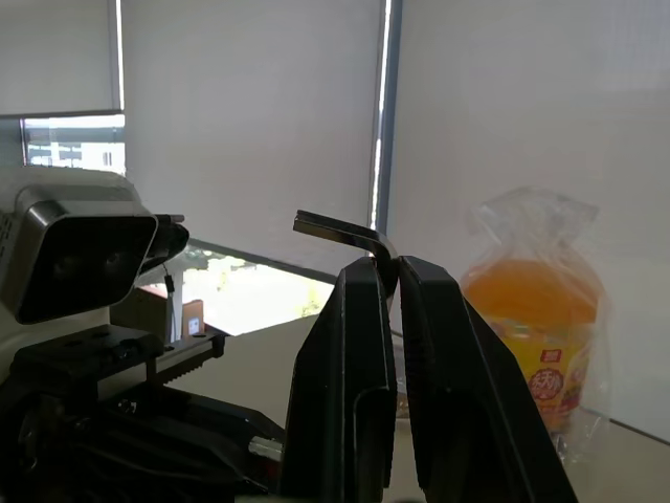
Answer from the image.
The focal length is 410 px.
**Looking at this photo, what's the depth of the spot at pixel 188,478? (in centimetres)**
10.1 centimetres

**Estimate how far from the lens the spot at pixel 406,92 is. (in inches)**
29.6 inches

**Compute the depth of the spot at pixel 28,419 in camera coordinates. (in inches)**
4.7 inches

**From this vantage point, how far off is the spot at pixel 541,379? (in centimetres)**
41.7 centimetres

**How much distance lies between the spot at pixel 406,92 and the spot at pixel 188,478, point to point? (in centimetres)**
75.6 centimetres

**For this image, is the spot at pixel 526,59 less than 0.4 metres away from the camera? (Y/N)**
N

